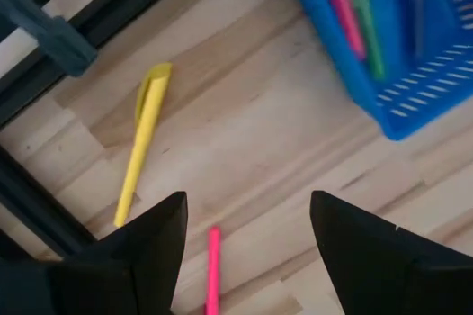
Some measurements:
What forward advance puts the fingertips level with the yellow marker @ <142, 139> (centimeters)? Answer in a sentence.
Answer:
In the pointing direction, the distance still to close between the jaws and the yellow marker @ <142, 139> is 11.2 centimeters.
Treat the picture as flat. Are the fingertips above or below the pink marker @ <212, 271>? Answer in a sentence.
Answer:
The fingertips appear above the pink marker @ <212, 271> in the picture.
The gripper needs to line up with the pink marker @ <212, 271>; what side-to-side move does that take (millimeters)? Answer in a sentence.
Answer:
The left/right displacement of the pink marker @ <212, 271> relative to the tool tip is 22 millimeters left.
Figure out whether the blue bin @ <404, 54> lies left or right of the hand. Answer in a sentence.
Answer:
Compared with the jaws, the blue bin @ <404, 54> is off to the right.
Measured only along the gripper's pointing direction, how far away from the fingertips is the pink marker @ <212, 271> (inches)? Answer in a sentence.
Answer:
Only counting the approach direction, the pink marker @ <212, 271> is forward of the fingertip plane by 4.4 inches.
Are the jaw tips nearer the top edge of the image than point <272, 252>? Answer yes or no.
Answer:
Yes.
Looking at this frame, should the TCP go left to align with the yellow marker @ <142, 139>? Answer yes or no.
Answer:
Yes
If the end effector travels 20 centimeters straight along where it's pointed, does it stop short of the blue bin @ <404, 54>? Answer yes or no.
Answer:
No
